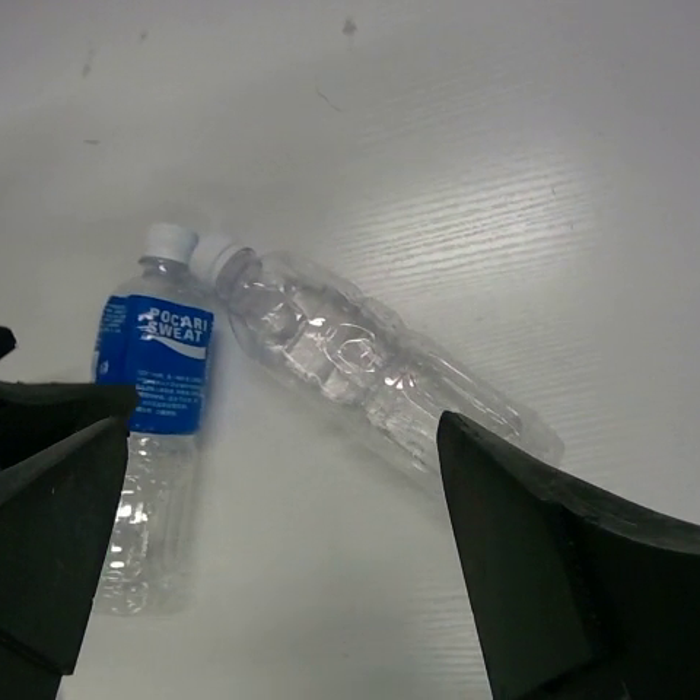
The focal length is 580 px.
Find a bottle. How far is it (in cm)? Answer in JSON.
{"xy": [155, 334], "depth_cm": 29.9}
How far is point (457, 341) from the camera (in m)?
0.321
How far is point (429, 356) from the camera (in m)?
0.275
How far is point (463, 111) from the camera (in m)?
0.331
